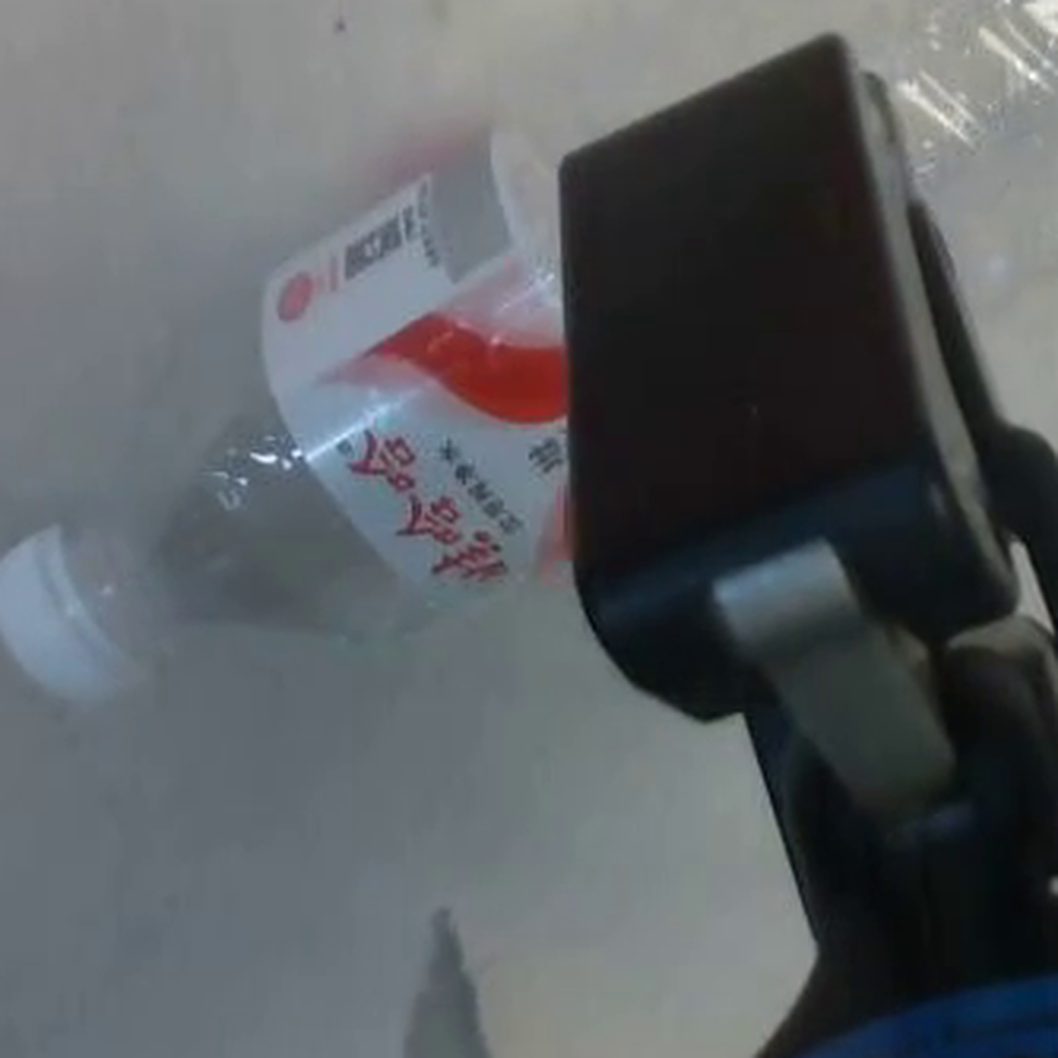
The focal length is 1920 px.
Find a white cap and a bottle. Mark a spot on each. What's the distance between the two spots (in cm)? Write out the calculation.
White cap: at (49, 628), depth ≈ 33.4 cm
Bottle: at (384, 489), depth ≈ 30.4 cm
Gap across the image ≈ 6.6 cm
Depth gap = 33.4 - 30.4 = 3.0 cm
Total distance = sqrt(gap across the image^2 + depth gap^2) = sqrt(6.6^2 + 3.0^2) = 7.2 cm
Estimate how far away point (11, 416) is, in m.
0.35
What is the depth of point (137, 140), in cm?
32.8
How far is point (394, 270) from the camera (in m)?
0.30
